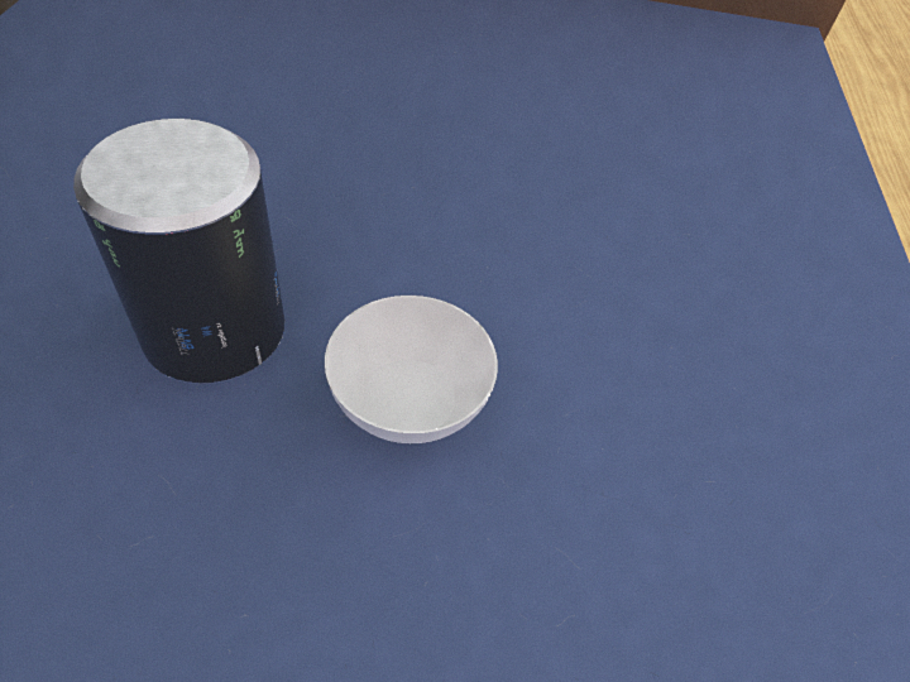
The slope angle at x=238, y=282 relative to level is 90°.
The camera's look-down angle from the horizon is 51°.
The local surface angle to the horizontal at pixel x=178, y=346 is 90°.
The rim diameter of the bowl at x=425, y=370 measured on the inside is 0.079 m.
